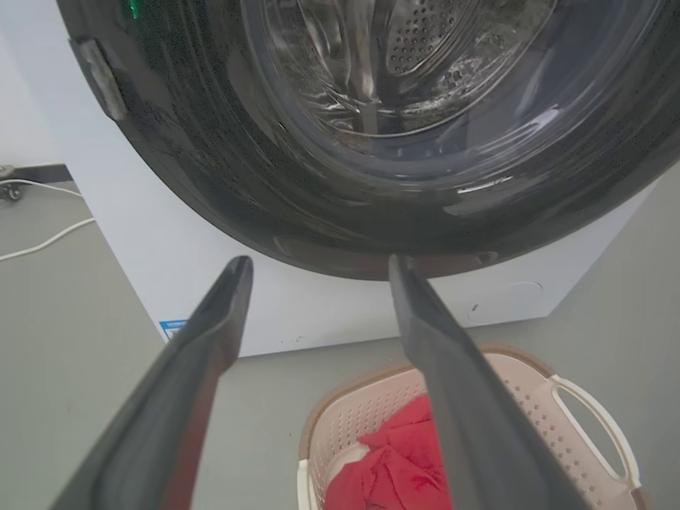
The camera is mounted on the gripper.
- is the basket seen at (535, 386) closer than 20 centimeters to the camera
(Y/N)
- N
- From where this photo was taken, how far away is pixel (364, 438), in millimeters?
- Roughly 456 millimeters.
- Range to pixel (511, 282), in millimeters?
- It's 506 millimeters away.
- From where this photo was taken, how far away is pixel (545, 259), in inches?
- Roughly 19 inches from the viewpoint.
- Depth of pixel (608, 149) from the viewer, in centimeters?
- 32 centimeters from the camera.
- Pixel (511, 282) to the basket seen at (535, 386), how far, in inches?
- Best guess: 6 inches.
